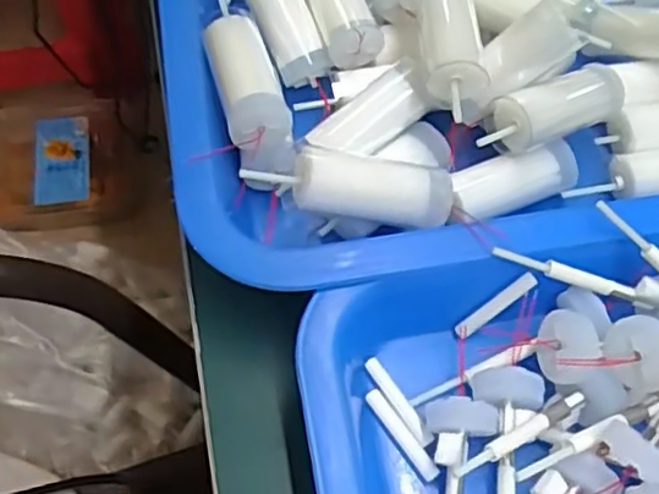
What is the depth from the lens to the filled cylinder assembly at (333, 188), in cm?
23.2
